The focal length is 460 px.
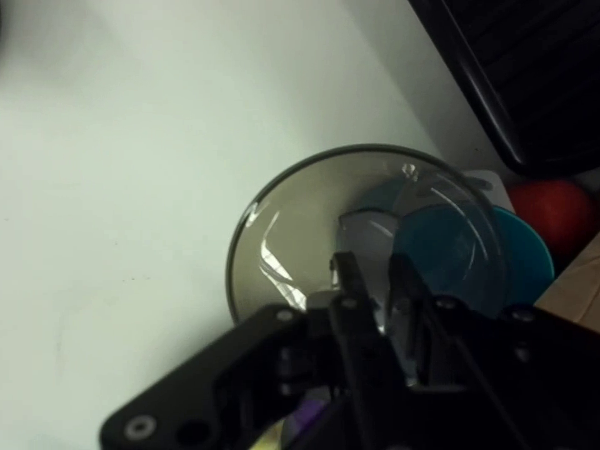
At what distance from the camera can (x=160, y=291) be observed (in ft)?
1.12

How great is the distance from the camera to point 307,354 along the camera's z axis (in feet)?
0.40

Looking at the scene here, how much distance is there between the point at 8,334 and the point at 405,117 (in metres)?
0.34

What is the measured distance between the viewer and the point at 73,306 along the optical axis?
343 millimetres

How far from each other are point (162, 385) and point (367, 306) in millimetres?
59

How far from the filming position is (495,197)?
238 millimetres

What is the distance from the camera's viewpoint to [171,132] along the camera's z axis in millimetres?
297

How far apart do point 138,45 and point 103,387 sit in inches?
10.59

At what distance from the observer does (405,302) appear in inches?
5.57

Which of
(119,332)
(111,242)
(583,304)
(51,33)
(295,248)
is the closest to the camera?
(295,248)

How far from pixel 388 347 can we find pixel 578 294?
0.19 metres

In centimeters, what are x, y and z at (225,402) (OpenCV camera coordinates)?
(-1.5, 3.7, 9.4)

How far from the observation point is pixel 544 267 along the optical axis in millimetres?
249

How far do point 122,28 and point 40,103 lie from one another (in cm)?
7.3

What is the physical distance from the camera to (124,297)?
1.121 feet

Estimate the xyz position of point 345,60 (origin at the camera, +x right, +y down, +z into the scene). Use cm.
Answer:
(2.8, -10.2, 28.5)

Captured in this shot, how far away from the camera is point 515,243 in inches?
9.81

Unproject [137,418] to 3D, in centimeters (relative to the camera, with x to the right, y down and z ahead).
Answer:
(-3.1, 3.6, 8.5)

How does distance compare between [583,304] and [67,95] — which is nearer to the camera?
[583,304]

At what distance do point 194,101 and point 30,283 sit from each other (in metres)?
0.19

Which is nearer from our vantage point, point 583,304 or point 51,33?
point 583,304

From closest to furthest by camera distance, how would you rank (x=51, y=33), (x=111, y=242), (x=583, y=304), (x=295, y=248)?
(x=295, y=248)
(x=583, y=304)
(x=51, y=33)
(x=111, y=242)

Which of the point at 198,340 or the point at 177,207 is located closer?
the point at 177,207
